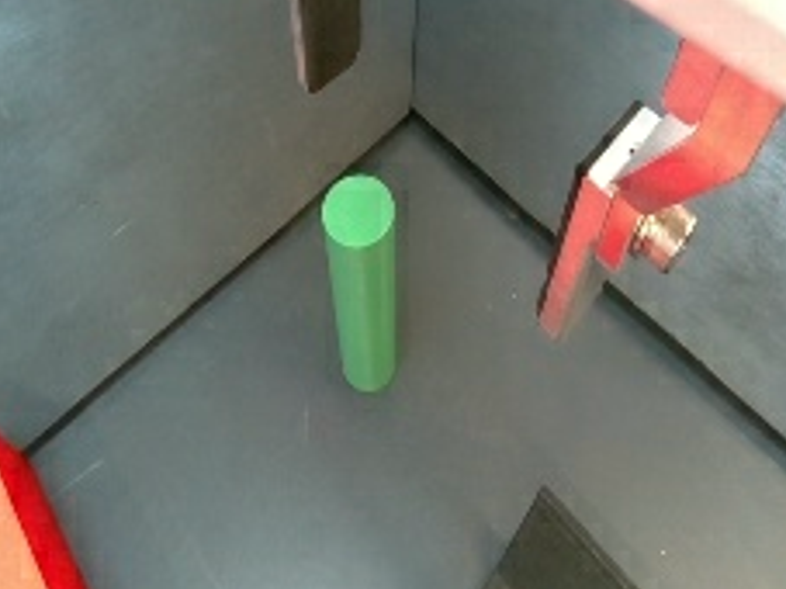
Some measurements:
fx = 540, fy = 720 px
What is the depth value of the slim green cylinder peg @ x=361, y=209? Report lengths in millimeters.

approx. 244 mm

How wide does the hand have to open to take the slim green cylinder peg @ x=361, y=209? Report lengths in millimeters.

approx. 28 mm

